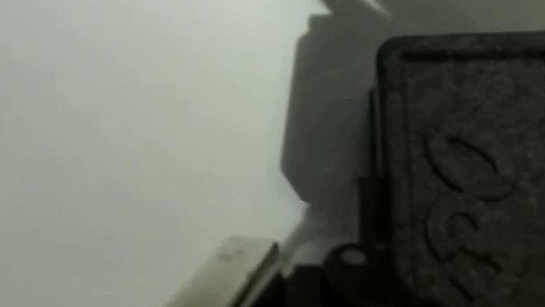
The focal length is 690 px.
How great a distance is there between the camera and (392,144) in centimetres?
14.7

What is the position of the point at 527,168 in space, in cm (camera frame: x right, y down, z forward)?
(5.5, 0.3, 14.2)

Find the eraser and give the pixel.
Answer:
(484,120)

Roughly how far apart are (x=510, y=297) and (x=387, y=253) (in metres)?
0.029

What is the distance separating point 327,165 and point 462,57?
0.050 m

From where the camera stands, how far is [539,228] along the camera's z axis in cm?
13.8

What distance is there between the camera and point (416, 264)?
0.455 feet

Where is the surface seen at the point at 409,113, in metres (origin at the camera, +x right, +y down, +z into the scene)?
(0.030, -0.009, 0.150)

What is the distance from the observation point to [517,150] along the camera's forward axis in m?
0.143

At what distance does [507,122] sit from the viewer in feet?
0.480

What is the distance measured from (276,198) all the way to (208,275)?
7.2cm

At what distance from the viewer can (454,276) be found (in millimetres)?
136

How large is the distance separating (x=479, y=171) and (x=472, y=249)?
1.7cm

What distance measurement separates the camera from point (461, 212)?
0.140 metres

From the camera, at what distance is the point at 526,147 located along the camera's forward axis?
14.4cm
